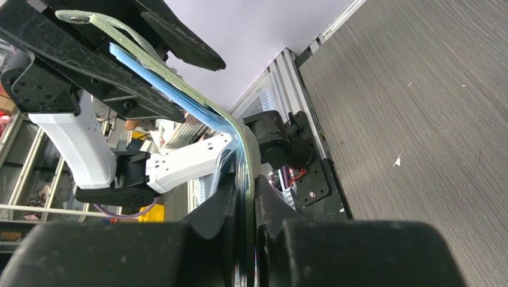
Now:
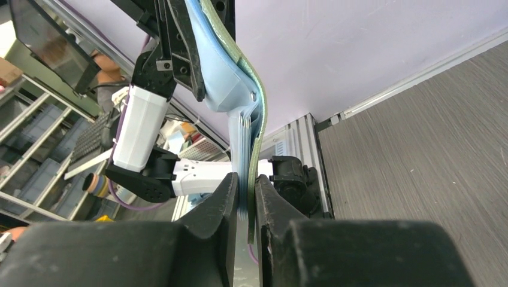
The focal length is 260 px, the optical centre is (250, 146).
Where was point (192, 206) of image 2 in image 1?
[201, 182]
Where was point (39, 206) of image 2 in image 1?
[89, 210]
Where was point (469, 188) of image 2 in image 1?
[484, 87]
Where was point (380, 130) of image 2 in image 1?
[365, 43]
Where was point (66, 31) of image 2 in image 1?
out of view
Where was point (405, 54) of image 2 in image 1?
out of view
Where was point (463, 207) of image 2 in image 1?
[480, 115]
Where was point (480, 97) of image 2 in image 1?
out of view
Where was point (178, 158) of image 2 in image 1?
[148, 156]
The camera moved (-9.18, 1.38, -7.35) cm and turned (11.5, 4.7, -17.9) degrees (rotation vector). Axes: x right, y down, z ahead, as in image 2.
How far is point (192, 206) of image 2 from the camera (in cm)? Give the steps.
Match in image 1: (201, 182)
Lens distortion: small
Corrected for the turn = (201, 182) rotated by (-11.5, -4.7, 17.9) degrees = (158, 216)
Shift in x = 158 − 192 = -34 px
Pixels from centre = 158 − 250 = -92 px
Depth = (focal length × move right − pixels from centre × move ahead) / shift = (260 × (-9.18) − (-92) × (-7.35)) / (-34) = (-2386.8 − 676.2) / (-34) = -3063 / (-34) = 90.1 cm
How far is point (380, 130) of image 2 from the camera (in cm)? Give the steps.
Match in image 1: (365, 43)
Lens distortion: small
Corrected for the turn = (365, 43) rotated by (-11.5, -4.7, 17.9) degrees = (352, 135)
Shift in x = 352 − 380 = -28 px
Pixels from centre = 352 − 250 = 102 px
Depth = (focal length × move right − pixels from centre × move ahead) / shift = (260 × (-9.18) − 102 × (-7.35)) / (-28) = (-2386.8 − (-749.7)) / (-28) = -1637.1 / (-28) = 58.5 cm
